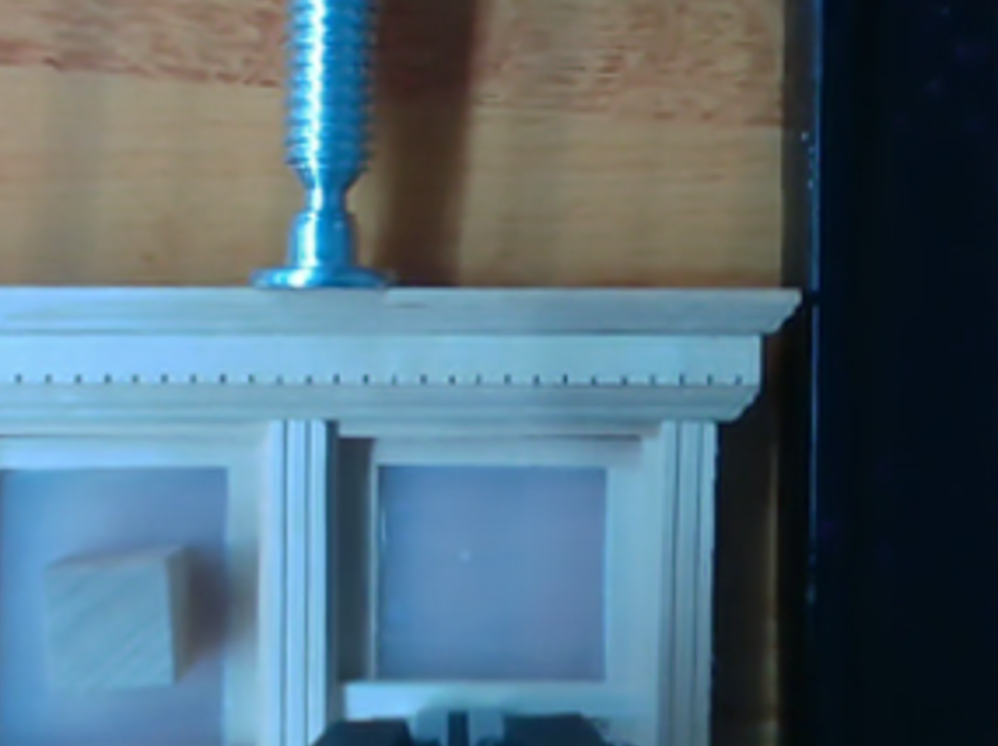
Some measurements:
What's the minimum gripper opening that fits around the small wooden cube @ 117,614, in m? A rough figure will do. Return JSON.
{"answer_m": 0.02}
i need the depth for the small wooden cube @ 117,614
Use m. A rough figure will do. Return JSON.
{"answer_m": 0.25}
